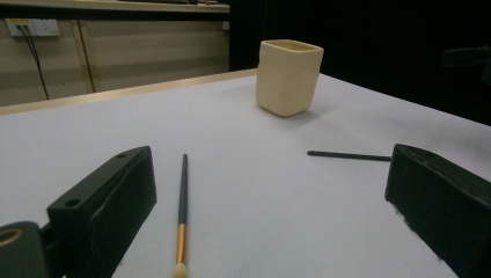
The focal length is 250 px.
Pick the nearer of the cup and the makeup brush at [181, 247].
A: the cup
B: the makeup brush
Answer: B
From this photo, how wide is the cup?
A: 0.05 meters
B: 0.10 meters
Answer: B
